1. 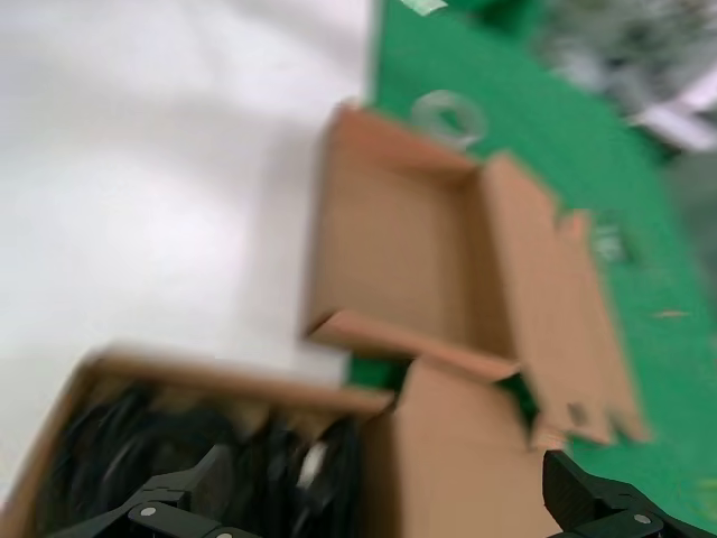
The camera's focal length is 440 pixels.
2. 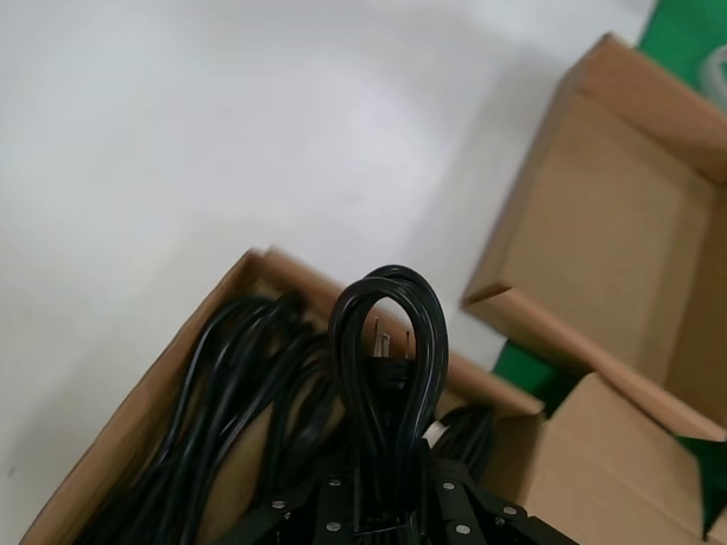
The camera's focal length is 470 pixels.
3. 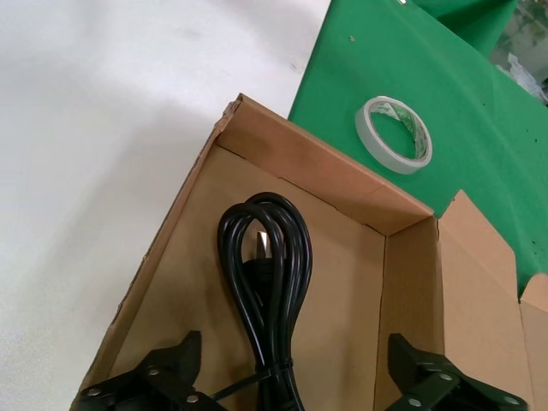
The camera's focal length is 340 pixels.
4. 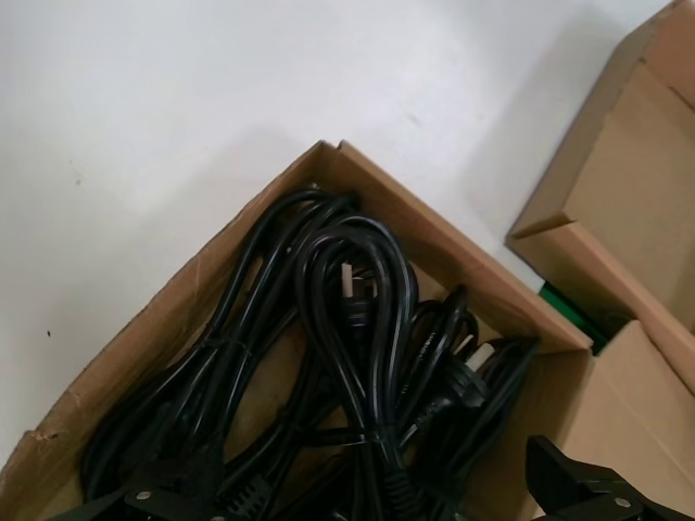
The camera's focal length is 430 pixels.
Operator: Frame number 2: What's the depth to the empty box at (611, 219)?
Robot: Approx. 376 millimeters.
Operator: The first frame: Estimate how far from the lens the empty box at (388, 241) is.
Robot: Approx. 443 millimeters.
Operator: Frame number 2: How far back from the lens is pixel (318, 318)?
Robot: Approx. 282 millimeters.
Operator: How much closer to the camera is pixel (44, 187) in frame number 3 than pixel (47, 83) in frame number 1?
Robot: 173 millimeters.
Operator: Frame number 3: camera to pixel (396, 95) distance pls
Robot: Approx. 407 millimeters.
